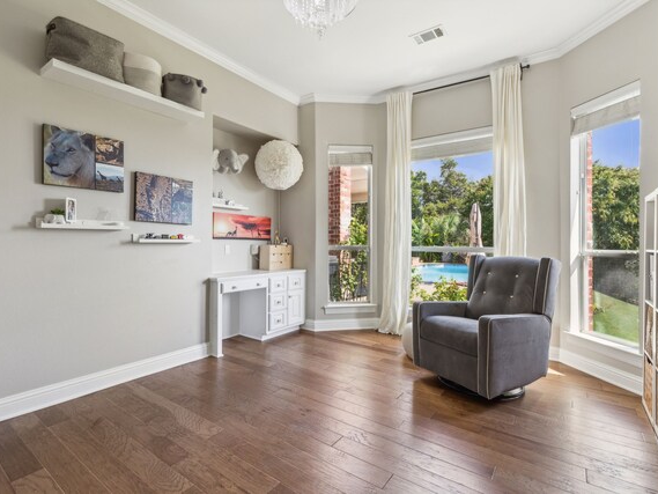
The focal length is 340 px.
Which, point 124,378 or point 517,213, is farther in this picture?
point 517,213

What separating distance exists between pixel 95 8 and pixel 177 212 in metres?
1.60

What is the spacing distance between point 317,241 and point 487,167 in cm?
213

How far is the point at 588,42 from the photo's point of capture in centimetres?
308

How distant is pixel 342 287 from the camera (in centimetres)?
450

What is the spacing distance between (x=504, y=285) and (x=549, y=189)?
122 centimetres

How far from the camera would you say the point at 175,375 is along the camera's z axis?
2793 millimetres

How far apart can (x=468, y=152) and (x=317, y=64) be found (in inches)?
75.8

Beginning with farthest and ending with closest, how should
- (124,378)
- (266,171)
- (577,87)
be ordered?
(266,171), (577,87), (124,378)

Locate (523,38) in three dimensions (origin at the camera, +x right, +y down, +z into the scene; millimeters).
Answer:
(1762, -1894, 3160)

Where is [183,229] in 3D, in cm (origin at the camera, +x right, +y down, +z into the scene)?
(-136, -16, 313)

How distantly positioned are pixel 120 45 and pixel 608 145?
13.3ft

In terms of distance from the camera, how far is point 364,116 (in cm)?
441

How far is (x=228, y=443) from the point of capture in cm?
185

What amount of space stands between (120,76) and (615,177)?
4.07 metres

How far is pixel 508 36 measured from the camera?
3118 mm

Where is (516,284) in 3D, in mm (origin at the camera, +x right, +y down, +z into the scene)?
(1507, 300, 2801)

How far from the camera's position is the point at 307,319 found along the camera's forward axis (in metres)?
4.38

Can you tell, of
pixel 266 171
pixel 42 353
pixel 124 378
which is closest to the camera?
pixel 42 353

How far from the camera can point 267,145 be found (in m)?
4.04

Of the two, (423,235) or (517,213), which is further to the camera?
(423,235)

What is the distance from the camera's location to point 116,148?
2.60m

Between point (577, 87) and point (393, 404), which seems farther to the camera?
point (577, 87)
